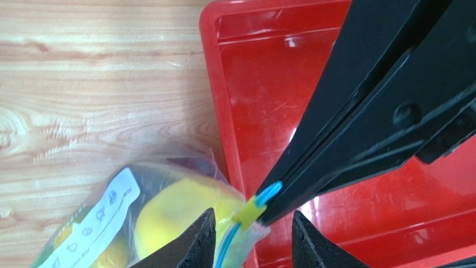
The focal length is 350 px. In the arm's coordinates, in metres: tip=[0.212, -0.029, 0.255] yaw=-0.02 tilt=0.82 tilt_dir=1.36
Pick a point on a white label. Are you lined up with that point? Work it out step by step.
White label: at (79, 250)
Going straight down, the gripper lands at: (250, 214)
Offset right in the picture: about -0.105 m
Offset up in the picture: about -0.045 m
Picture right, in the arm's axes = (cos(yaw), sin(yaw)) = (cos(-0.02), sin(-0.02)) = (1.000, -0.020)
Picture up, in the arm's axes = (-sin(yaw), cos(yaw)) = (0.020, 1.000)
Move = offset right * picture right + offset up * picture up = -0.105 * (1.000, -0.020) + (-0.045) * (0.020, 1.000) = (-0.106, -0.043) m
New position = tip + move = (0.212, -0.029) + (-0.106, -0.043) = (0.106, -0.072) m
Length of the move = sqrt((-0.106)^2 + (-0.043)^2) = 0.114 m
Lined up (within 0.02 m)? 0.114 >= 0.02, so no
